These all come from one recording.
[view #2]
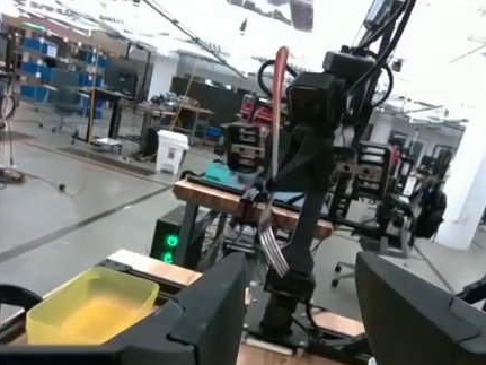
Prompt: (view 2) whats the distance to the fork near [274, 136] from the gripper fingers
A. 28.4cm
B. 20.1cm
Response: A. 28.4cm

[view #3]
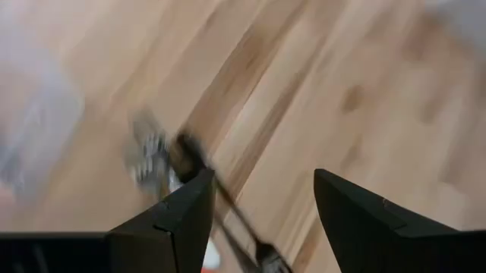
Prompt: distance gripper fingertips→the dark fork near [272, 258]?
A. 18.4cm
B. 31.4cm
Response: A. 18.4cm

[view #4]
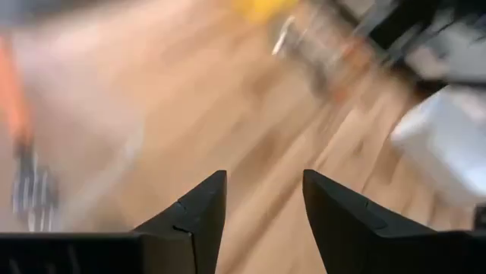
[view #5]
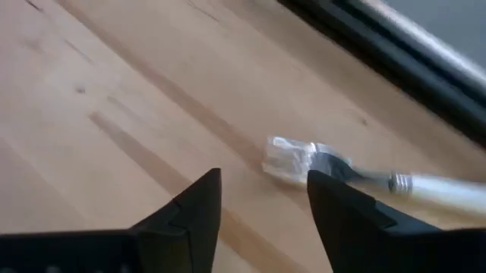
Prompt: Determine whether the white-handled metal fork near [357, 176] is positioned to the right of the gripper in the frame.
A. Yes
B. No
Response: A. Yes

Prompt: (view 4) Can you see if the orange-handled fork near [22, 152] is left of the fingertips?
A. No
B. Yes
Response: B. Yes

